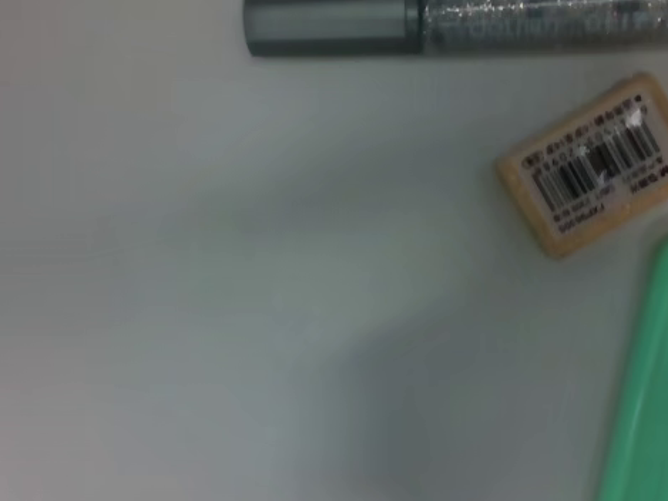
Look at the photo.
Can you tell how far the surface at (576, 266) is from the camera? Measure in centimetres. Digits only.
16.9
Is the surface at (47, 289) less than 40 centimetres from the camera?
yes
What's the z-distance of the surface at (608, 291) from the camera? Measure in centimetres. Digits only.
16.9
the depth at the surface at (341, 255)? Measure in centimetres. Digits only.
17.2
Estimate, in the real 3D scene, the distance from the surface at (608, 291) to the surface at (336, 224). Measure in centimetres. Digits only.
5.5
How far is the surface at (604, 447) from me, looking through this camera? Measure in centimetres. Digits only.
17.2
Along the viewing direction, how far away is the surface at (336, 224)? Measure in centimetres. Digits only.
17.2
